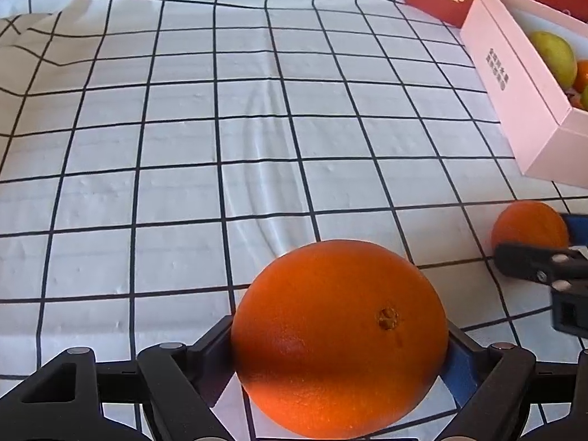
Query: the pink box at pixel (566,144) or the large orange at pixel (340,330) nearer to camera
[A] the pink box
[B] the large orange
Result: B
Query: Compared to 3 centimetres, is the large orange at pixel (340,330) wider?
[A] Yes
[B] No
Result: A
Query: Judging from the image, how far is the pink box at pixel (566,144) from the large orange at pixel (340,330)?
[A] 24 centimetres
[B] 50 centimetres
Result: A
